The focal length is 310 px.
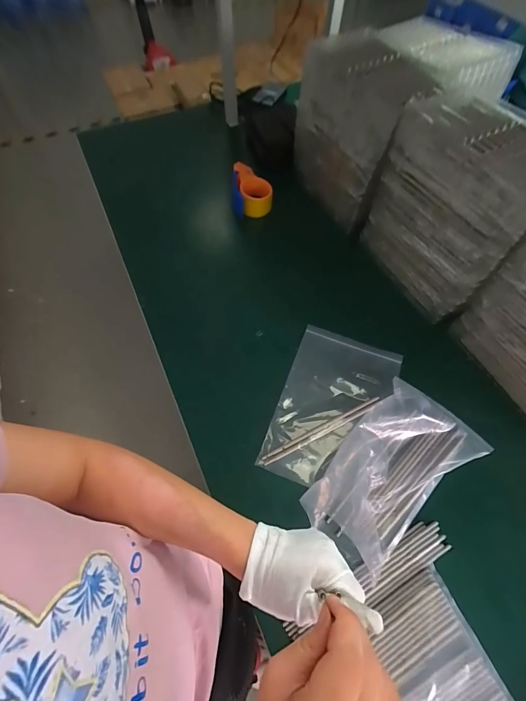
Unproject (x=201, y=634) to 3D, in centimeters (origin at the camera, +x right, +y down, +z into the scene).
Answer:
(-6.3, 29.0, 31.6)

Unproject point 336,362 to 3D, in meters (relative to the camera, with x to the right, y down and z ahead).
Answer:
(0.144, 0.024, 0.611)

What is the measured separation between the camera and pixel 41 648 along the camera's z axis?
0.153 m

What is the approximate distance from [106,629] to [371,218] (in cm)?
73.2

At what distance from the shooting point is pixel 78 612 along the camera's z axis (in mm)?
175

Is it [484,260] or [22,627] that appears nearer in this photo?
[22,627]

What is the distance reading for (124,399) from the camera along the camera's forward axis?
1.640m

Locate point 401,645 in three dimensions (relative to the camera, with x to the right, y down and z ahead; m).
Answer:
(0.182, 0.389, 0.408)

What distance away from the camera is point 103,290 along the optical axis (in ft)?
5.859

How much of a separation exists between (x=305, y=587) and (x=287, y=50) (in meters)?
1.407

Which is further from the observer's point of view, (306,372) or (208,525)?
(306,372)

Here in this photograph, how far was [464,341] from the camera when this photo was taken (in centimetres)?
61.0

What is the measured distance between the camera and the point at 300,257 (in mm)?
983

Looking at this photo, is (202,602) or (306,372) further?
(306,372)

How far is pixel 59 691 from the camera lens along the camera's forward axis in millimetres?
151

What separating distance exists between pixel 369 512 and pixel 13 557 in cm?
45.2

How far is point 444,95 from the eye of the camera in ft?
1.620

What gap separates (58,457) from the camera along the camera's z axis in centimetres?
26.3

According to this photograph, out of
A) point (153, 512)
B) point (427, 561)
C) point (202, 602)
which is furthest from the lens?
point (427, 561)

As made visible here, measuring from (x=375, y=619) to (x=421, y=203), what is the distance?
0.579m

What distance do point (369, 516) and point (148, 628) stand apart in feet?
1.125

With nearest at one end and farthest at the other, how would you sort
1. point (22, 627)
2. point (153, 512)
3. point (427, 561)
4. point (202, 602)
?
point (22, 627)
point (153, 512)
point (202, 602)
point (427, 561)

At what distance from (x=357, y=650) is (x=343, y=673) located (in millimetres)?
15
